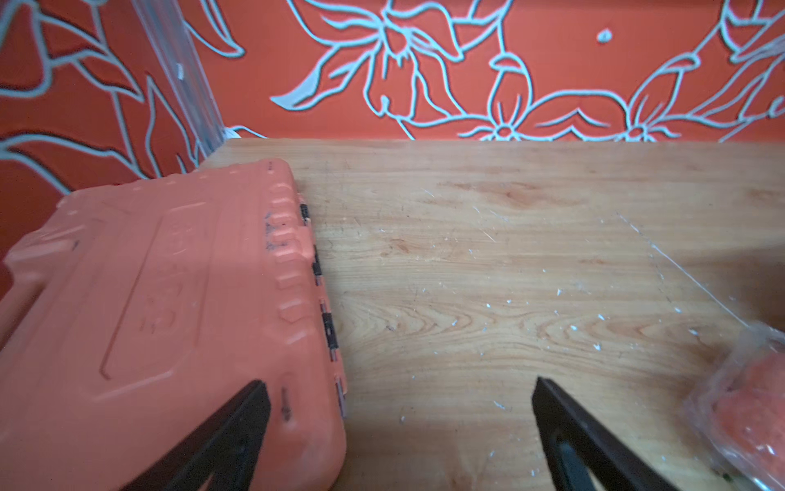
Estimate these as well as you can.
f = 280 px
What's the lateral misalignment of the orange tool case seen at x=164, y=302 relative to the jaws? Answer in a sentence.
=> To line the gripper up with the orange tool case, it needs to move 133 mm to the left.
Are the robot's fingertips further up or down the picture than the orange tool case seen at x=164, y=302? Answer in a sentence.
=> The robot's fingertips are further down in the picture.
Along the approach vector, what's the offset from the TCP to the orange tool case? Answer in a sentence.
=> Only counting the approach direction, the orange tool case is forward of the fingertip plane by 62 mm.
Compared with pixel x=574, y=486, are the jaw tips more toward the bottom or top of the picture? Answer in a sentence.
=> The jaw tips are closer to the top edge than pixel x=574, y=486.
